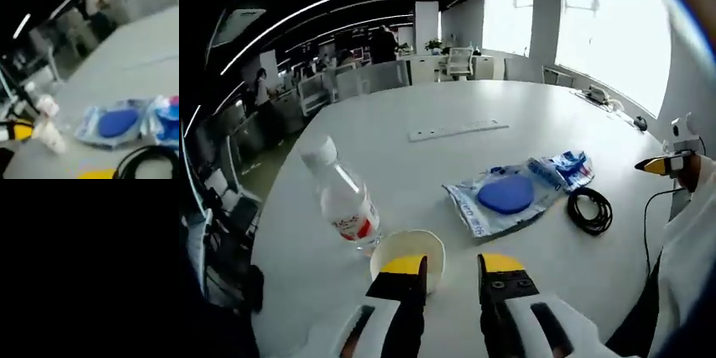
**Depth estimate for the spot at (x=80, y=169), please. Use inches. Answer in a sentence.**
By my estimate, the spot at (x=80, y=169) is 14.4 in from the camera.

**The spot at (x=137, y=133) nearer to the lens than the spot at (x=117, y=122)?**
yes

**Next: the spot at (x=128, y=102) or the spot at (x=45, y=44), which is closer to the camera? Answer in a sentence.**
Of the spot at (x=128, y=102) and the spot at (x=45, y=44), the one in front from the camera's view is the spot at (x=128, y=102).

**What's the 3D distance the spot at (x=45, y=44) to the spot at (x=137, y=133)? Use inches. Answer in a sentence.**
As the crow flies, the spot at (x=45, y=44) to the spot at (x=137, y=133) is 201.6 in.

